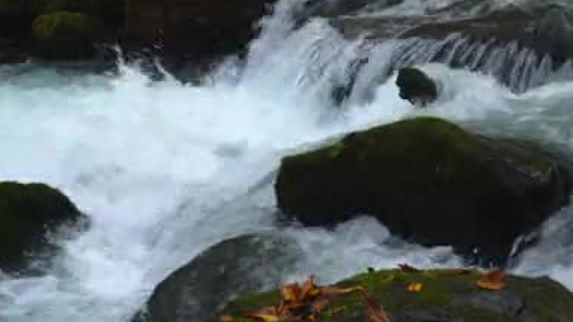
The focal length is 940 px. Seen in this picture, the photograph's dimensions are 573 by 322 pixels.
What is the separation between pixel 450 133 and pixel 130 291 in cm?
233

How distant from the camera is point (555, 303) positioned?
12.2 feet

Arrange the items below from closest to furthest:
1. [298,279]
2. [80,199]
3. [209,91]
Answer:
[298,279] → [80,199] → [209,91]

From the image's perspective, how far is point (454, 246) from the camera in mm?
5783

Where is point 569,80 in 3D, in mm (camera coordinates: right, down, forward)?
(2492, -712, 8417)

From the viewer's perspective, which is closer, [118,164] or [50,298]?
[50,298]

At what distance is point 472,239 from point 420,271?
5.62ft

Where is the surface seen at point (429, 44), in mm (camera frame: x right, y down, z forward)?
(1317, -1076, 8739)

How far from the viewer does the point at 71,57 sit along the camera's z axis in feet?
35.7

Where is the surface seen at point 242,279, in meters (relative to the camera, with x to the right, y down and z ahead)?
(-0.26, 0.71, 5.68)

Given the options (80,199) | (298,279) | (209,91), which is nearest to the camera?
(298,279)

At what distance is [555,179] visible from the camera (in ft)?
19.1

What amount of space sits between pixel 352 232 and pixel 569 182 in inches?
55.2

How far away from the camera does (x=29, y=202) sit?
650 centimetres

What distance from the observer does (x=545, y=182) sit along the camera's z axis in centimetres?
569

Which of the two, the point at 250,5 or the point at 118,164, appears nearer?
the point at 118,164

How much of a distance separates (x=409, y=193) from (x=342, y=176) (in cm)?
49

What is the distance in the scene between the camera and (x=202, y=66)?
34.2ft

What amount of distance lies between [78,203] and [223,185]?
1163 millimetres

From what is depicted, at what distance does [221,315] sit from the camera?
3929 mm

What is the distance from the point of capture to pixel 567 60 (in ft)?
28.0

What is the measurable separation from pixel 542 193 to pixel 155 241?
9.23ft

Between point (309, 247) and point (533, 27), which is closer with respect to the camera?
point (309, 247)
